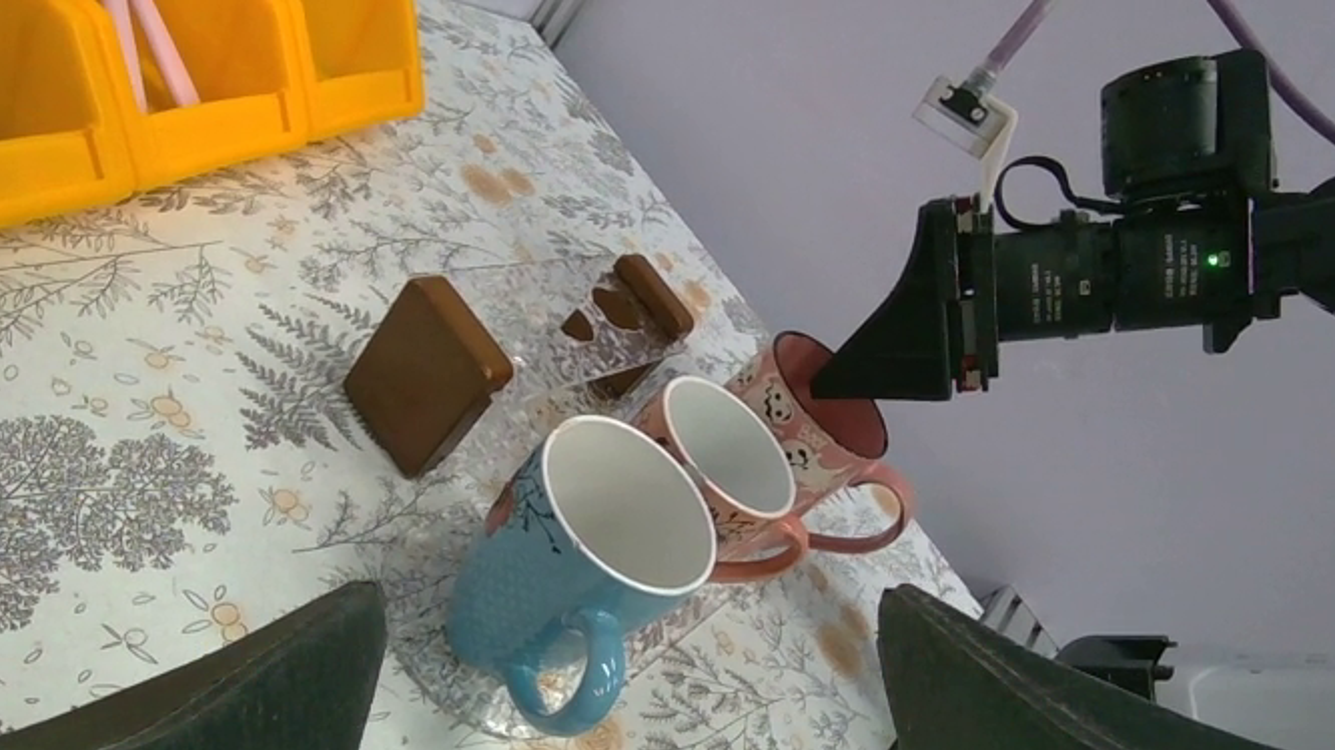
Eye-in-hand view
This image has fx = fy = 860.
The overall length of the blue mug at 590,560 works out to 11.3 cm.
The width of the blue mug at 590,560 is 7.3 cm.
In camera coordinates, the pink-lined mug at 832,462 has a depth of 45.2 cm.
